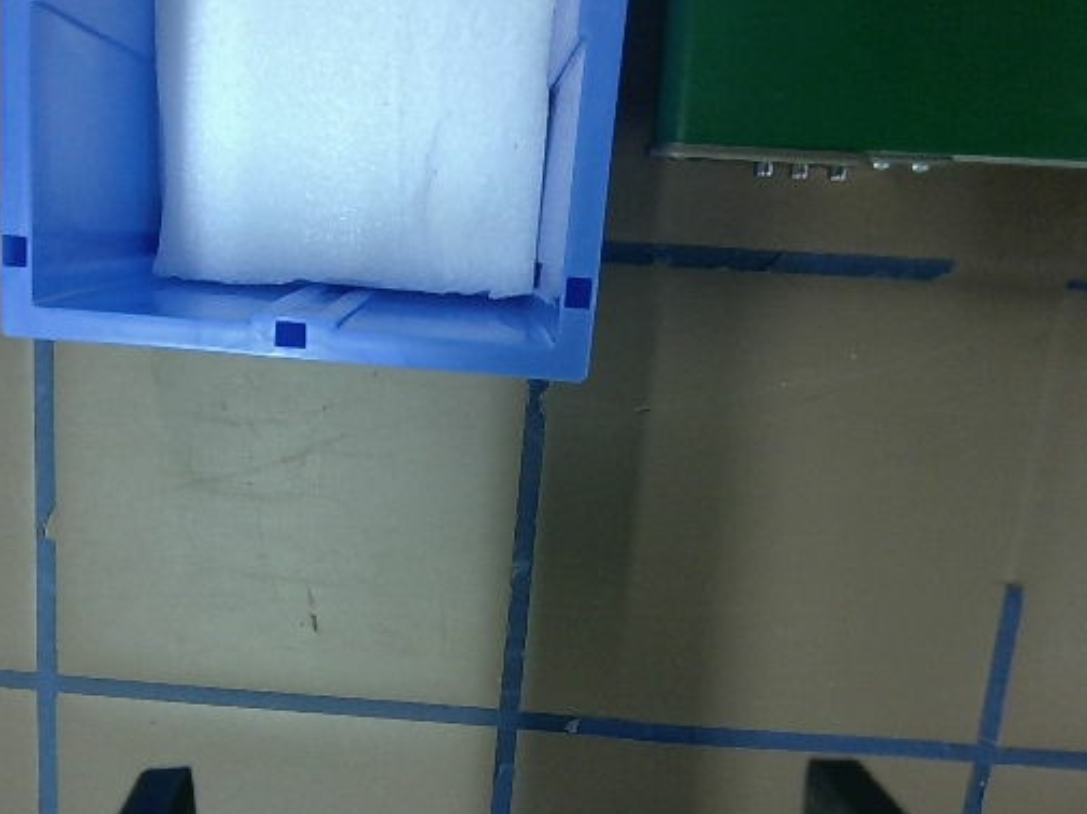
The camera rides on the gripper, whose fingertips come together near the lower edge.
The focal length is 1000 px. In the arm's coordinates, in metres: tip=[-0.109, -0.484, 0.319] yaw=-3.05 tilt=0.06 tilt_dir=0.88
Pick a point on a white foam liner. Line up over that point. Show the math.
White foam liner: pixel (356, 93)
Going straight down, the gripper lands at: (474, 445)
Offset right in the image ≈ -0.048 m
Offset up in the image ≈ 0.158 m
Image right, in the arm's axes = (cos(yaw), sin(yaw)) = (cos(-3.05), sin(-3.05)) = (-0.996, -0.091)
Image up, in the arm's axes = (-sin(yaw), cos(yaw)) = (0.091, -0.996)
Move = offset right · image right + offset up · image up = -0.048 · (-0.996, -0.091) + 0.158 · (0.091, -0.996) = (0.062, -0.153) m
Target = tip + move = (-0.109, -0.484) + (0.062, -0.153) = (-0.047, -0.637) m
Length of the move = √(0.062² + (-0.153)²) = 0.165 m
Lined up before the move (within 0.02 m)? 0.165 ≥ 0.02, so no
